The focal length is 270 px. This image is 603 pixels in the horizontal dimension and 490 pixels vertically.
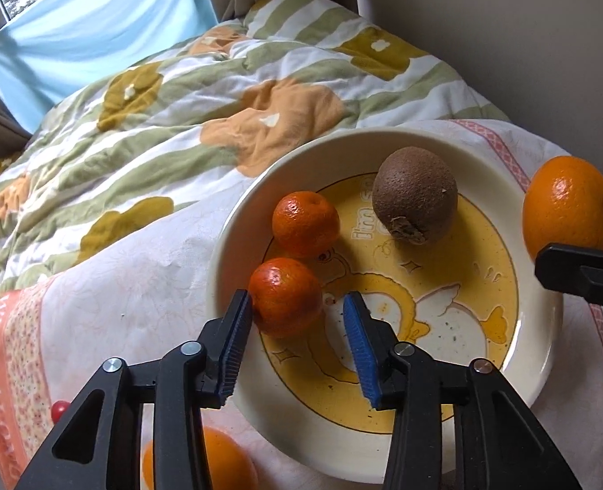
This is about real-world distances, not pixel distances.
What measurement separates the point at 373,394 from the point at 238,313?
59 millimetres

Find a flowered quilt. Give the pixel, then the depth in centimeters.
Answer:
[167, 135], 50.3 centimeters

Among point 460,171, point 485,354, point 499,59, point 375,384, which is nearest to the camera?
point 375,384

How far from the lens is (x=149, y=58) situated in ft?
2.40

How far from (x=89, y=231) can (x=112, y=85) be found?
1.652 feet

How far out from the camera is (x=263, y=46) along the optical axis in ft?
1.75

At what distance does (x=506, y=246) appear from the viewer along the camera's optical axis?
141 mm

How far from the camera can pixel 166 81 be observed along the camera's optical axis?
0.52 m

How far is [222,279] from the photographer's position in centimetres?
13.3

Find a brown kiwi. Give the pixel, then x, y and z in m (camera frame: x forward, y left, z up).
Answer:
[416,200], at (0.124, -0.057, 0.021)

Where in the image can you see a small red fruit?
(60, 410)

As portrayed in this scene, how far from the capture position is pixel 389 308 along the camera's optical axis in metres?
0.14

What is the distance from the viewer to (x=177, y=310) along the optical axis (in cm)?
16.0

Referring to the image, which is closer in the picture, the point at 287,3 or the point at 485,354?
the point at 485,354

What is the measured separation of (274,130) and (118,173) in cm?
35.7

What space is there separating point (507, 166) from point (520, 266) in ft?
0.32

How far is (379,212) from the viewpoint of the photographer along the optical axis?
14.0cm

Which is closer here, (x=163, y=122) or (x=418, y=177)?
(x=418, y=177)

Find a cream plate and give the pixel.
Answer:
(539, 339)

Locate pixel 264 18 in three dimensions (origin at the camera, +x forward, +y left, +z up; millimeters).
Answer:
(664, 122, 745)

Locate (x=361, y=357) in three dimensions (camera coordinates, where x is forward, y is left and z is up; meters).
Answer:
(0.086, -0.020, -0.038)
